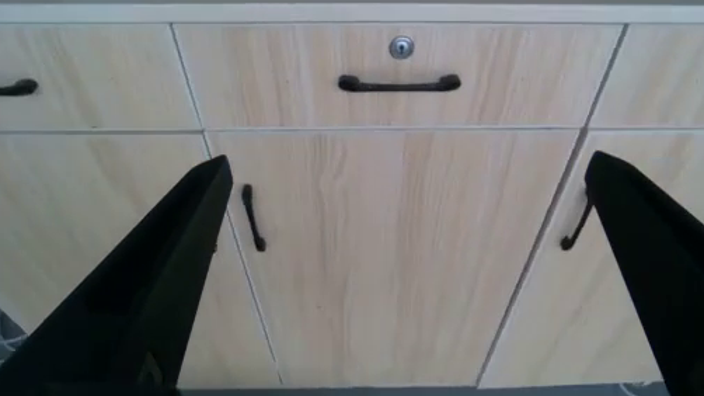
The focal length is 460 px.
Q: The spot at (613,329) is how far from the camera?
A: About 0.98 m.
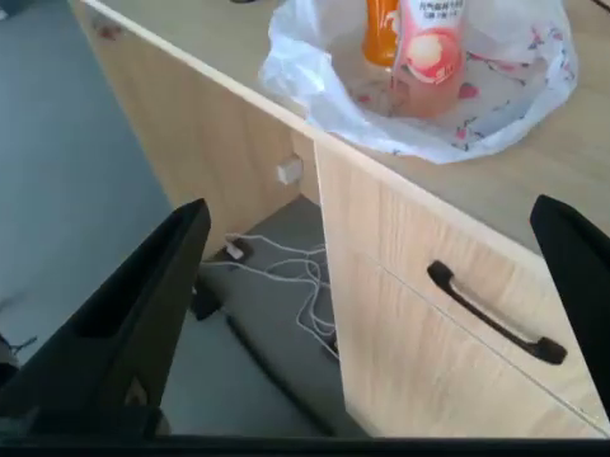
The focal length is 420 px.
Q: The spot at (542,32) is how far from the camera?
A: About 0.39 m.
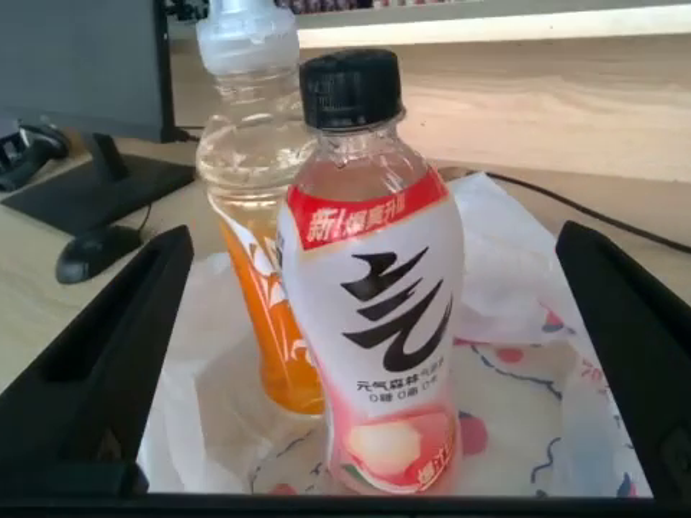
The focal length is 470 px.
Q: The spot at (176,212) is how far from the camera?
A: About 0.54 m.
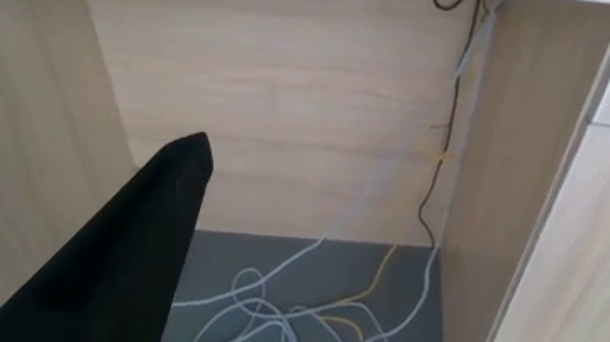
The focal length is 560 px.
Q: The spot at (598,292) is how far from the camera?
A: About 0.72 m.
